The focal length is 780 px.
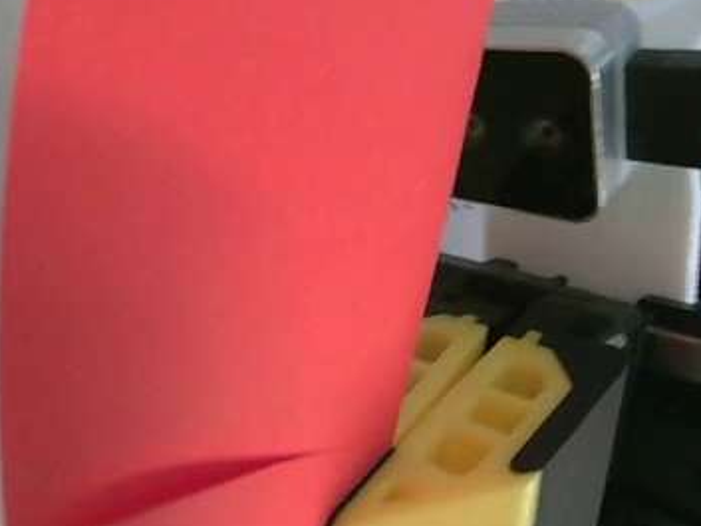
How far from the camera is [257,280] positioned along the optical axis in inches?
4.17

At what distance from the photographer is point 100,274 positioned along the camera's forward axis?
8.7cm

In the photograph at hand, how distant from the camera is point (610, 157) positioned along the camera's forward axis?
17.0 centimetres

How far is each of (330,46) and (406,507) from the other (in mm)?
79

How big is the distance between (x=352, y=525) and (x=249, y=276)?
5.6 centimetres

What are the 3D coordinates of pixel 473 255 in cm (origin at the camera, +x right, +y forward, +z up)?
(3.3, 22.2, 0.2)

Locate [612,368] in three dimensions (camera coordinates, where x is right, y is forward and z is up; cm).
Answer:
(5.1, 16.3, -2.1)

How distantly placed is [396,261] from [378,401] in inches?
1.03

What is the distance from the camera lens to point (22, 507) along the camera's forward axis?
8.3 centimetres

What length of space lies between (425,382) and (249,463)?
0.061 metres

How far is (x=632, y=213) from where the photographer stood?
0.618 ft

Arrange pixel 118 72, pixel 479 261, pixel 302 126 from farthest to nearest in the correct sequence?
pixel 479 261 > pixel 302 126 > pixel 118 72

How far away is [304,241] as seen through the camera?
0.364 ft

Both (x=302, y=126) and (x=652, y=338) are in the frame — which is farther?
(x=652, y=338)

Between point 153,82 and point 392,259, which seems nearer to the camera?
point 153,82

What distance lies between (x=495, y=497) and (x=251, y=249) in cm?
6.7

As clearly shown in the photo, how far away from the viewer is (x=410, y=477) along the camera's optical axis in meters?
0.144

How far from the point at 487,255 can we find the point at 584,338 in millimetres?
48

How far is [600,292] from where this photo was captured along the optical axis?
0.666 feet

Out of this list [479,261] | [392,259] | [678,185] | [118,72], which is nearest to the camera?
[118,72]

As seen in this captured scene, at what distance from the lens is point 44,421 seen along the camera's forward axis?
3.29 inches

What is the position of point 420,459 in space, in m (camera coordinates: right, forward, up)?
(0.013, 0.148, -0.037)
